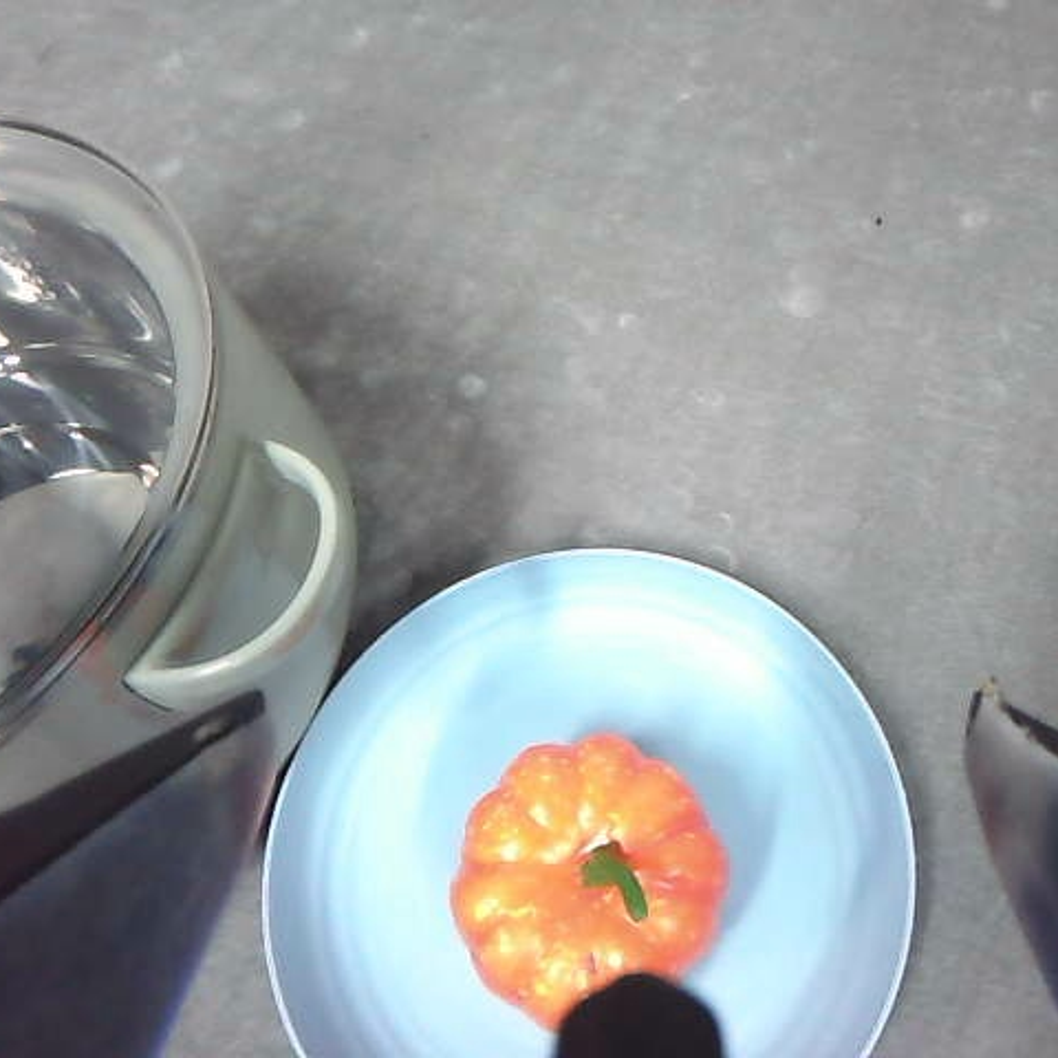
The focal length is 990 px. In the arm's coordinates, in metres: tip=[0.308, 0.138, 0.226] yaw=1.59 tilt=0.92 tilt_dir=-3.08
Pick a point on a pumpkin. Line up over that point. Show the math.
Pumpkin: pixel (587, 862)
Spot straight below the gripper: (644, 917)
Offset right in the image ≈ -0.016 m
Offset up in the image ≈ 0.015 m
Image right, in the arm's axes = (cos(yaw), sin(yaw)) = (cos(1.59), sin(1.59)) = (-0.019, 1.000)
Image up, in the arm's axes = (-sin(yaw), cos(yaw)) = (-1.000, -0.019)
Move = offset right × image right + offset up × image up = -0.016 × (-0.019, 1.000) + 0.015 × (-1.000, -0.019) = (-0.015, -0.016) m
New position = tip + move = (0.308, 0.138) + (-0.015, -0.016) = (0.293, 0.122) m
Length of the move = √((-0.015)² + (-0.016)²) = 0.022 m
Already lined up (within 0.02 m)? 0.022 ≥ 0.02, so no
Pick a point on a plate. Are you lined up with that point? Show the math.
Plate: pixel (783, 706)
Spot straight below the gripper: (644, 917)
Offset right in the image ≈ 0.047 m
Offset up in the image ≈ 0.078 m
Image right, in the arm's axes = (cos(yaw), sin(yaw)) = (cos(1.59), sin(1.59)) = (-0.019, 1.000)
Image up, in the arm's axes = (-sin(yaw), cos(yaw)) = (-1.000, -0.019)
Move = offset right × image right + offset up × image up = 0.047 × (-0.019, 1.000) + 0.078 × (-1.000, -0.019) = (-0.079, 0.046) m
New position = tip + move = (0.308, 0.138) + (-0.079, 0.046) = (0.229, 0.184) m
Length of the move = √((-0.079)² + 0.046²) = 0.091 m
Lined up (within 0.02 m)? 0.091 ≥ 0.02, so no
